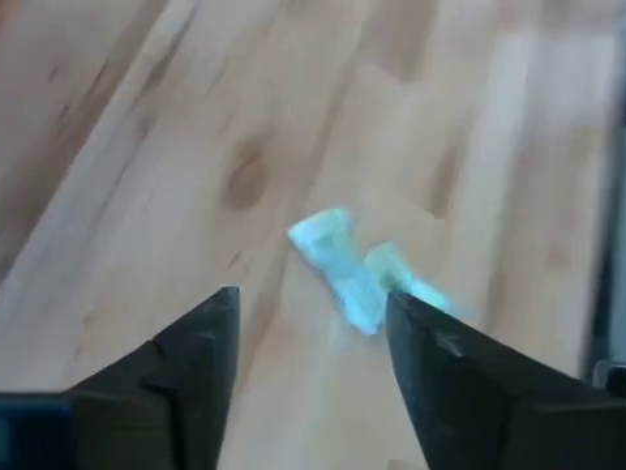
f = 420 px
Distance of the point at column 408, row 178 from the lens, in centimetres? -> 23.7 centimetres
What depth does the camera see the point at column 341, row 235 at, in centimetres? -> 20.6 centimetres
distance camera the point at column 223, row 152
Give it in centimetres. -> 18.6 centimetres
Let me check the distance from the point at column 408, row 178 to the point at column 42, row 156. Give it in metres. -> 0.176 metres
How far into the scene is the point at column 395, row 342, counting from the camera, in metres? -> 0.101 metres
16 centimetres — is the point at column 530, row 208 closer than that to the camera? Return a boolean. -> false
